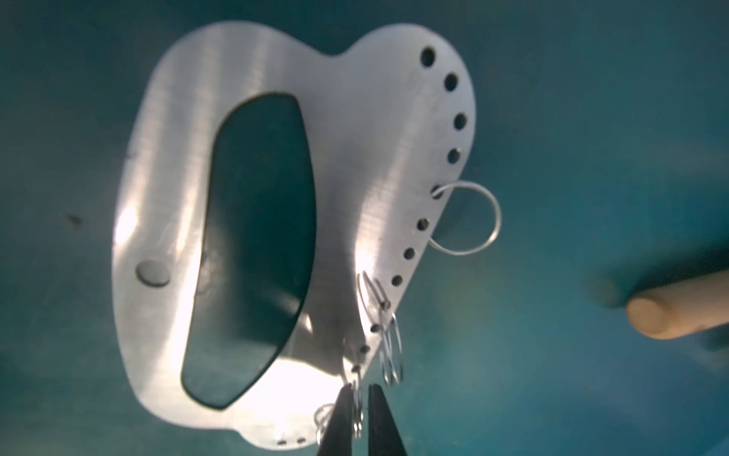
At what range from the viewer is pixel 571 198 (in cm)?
9.4

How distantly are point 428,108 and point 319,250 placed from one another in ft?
0.156

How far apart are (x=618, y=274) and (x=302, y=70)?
0.518ft

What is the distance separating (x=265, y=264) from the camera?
0.076 metres

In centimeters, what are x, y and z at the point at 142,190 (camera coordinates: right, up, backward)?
(-5.1, 1.4, -6.0)

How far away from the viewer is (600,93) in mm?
78

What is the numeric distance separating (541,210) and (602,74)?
4.0 centimetres

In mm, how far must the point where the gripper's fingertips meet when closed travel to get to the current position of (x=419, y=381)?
39

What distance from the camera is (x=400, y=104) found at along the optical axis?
0.215 ft

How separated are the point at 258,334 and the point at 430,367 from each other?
0.254 ft

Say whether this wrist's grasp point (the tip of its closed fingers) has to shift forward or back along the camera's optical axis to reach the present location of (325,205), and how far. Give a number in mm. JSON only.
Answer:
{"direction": "back", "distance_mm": 22}

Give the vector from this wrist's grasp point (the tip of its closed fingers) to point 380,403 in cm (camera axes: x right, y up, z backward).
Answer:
(0.8, 0.5, 1.1)

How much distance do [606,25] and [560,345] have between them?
0.131 m

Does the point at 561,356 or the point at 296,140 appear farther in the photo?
the point at 561,356

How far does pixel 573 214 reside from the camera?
0.098 metres

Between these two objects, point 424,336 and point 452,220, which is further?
point 424,336

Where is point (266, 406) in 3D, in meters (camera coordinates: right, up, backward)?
(-0.036, -0.056, -0.100)

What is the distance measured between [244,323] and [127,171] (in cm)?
4.8

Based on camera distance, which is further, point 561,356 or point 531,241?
point 561,356

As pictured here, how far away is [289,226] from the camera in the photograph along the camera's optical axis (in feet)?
0.238

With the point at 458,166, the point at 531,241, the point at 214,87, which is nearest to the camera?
the point at 214,87

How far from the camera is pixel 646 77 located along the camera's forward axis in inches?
3.14

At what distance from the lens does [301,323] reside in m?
0.087

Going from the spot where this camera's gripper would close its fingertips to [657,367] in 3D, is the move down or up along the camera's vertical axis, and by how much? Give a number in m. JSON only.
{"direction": "down", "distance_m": 0.025}

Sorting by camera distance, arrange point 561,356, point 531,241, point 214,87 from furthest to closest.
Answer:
point 561,356 → point 531,241 → point 214,87

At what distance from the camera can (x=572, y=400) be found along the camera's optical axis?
171 millimetres

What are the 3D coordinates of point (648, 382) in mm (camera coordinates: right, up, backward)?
(220, -91, -191)
